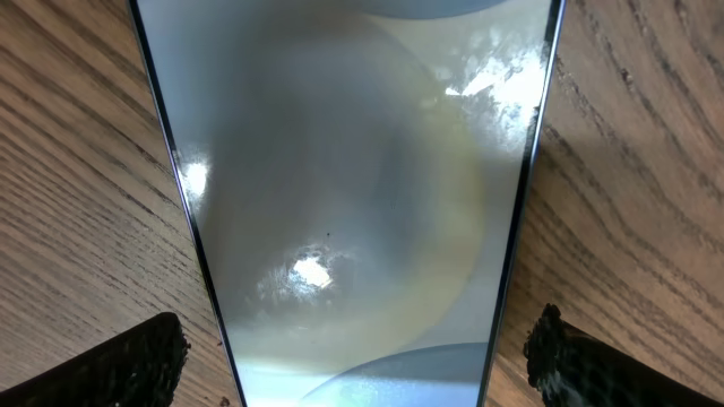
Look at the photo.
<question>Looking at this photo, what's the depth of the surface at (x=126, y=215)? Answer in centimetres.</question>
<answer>I'd estimate 9.5 cm.</answer>
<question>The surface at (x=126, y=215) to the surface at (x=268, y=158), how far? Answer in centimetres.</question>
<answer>Looks like 4.6 cm.</answer>
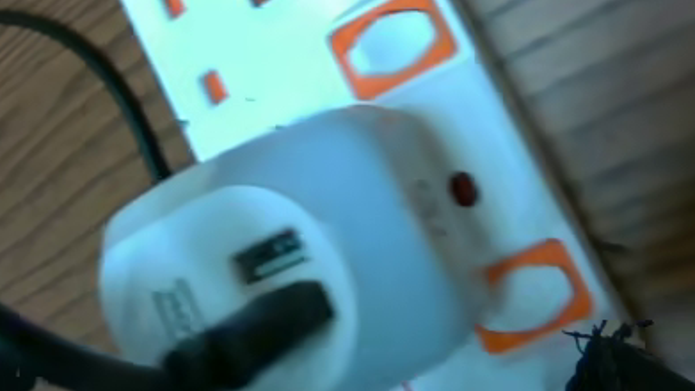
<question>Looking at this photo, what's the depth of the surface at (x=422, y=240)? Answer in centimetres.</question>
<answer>I'd estimate 8.4 cm.</answer>
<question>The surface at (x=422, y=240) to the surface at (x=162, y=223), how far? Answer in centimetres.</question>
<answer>Looks like 4.3 cm.</answer>
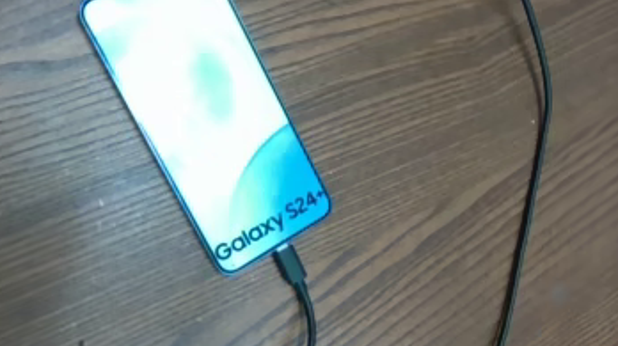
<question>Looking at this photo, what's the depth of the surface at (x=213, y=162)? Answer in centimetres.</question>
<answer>I'd estimate 30.4 cm.</answer>
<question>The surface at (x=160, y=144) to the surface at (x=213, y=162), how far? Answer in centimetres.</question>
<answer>Looks like 2.9 cm.</answer>
